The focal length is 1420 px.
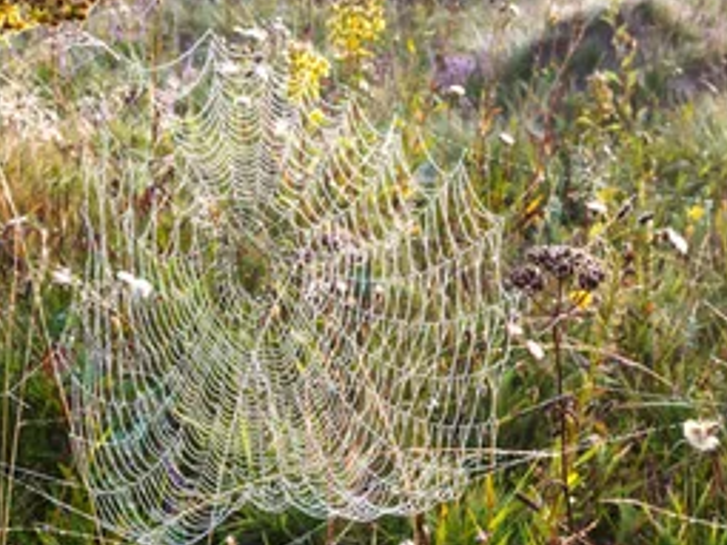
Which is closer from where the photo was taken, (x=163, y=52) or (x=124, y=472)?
(x=124, y=472)

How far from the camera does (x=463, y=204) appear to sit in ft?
13.0

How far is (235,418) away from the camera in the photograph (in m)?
3.13

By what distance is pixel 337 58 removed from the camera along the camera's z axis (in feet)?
14.0

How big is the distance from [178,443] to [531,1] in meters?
5.09

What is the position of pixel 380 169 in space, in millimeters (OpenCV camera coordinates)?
(42, -261, 3631)

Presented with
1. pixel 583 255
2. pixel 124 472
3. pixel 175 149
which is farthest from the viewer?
pixel 175 149

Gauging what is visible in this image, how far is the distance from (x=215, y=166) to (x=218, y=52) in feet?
3.52

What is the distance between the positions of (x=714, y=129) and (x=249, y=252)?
7.13ft

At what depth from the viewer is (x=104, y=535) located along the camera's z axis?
2638mm

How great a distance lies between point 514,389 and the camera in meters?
3.25

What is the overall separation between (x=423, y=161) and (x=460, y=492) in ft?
5.30

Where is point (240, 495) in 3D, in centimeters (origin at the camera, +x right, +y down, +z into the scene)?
(-25, 45, 286)

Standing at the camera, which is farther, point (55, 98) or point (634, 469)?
point (55, 98)

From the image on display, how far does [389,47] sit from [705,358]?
277 cm

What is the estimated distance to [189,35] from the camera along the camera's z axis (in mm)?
6120

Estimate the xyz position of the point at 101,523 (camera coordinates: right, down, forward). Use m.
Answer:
(-0.45, 0.43, 2.41)

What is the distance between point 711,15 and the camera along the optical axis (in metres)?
6.82

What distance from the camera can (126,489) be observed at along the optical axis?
8.79 feet

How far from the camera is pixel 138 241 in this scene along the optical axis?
3.44 metres

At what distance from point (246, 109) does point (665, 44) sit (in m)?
3.07

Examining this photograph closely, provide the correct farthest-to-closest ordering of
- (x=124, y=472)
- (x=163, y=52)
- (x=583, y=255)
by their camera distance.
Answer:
(x=163, y=52), (x=124, y=472), (x=583, y=255)

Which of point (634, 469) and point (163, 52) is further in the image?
point (163, 52)
